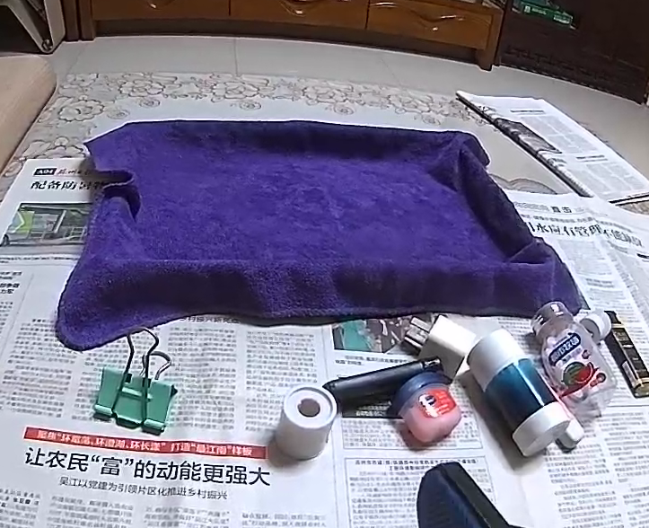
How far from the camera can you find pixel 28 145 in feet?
1.628

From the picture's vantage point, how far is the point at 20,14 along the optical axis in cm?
175.9

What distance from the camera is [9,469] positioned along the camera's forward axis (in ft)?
0.789

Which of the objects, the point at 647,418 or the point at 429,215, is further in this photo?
the point at 429,215

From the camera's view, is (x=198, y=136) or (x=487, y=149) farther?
(x=487, y=149)

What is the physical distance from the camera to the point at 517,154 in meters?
0.642

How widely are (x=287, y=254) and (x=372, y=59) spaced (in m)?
1.905

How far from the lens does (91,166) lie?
0.477 metres

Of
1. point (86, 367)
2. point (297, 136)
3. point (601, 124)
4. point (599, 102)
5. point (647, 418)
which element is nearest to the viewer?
point (86, 367)

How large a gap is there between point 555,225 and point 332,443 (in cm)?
35.6

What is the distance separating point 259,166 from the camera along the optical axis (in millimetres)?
501

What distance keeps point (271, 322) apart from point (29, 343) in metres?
0.158

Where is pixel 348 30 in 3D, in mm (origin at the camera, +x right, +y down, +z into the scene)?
(141, -969, 2168)

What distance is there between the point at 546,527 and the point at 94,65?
1.984 m

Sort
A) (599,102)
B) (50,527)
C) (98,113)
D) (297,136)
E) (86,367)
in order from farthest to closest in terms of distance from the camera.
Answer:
(599,102), (98,113), (297,136), (86,367), (50,527)

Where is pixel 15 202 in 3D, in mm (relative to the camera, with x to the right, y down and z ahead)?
(-261, -58, 418)

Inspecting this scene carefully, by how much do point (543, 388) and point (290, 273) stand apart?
0.174m

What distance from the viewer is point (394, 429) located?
0.311 meters

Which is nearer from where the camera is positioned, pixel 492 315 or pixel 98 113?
pixel 492 315

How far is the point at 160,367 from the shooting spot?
0.314 m

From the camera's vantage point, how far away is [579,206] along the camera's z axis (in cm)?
55.6

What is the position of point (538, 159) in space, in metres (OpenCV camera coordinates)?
(0.270, -0.130, 0.644)

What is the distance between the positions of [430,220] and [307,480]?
0.272m
